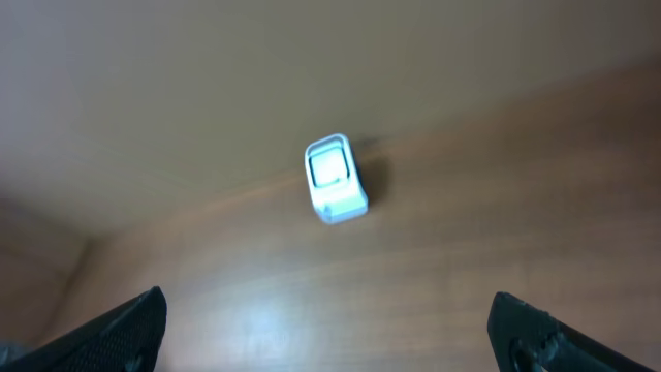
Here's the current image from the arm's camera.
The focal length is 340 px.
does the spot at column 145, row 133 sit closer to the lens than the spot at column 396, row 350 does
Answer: No.
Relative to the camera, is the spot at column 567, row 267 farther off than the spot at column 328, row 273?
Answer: No.
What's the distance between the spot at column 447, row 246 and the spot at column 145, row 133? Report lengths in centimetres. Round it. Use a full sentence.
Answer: A straight line from the spot at column 447, row 246 to the spot at column 145, row 133 would be 60 cm long.
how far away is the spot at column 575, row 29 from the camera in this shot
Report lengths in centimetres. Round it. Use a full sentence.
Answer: Along the camera's viewing axis, the spot at column 575, row 29 is 48 cm out.
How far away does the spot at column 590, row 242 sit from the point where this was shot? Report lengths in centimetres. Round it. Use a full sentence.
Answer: In camera coordinates, the spot at column 590, row 242 has a depth of 42 cm.
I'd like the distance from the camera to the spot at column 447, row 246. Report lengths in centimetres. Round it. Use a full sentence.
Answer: From the viewpoint of this photo, the spot at column 447, row 246 is 50 cm away.
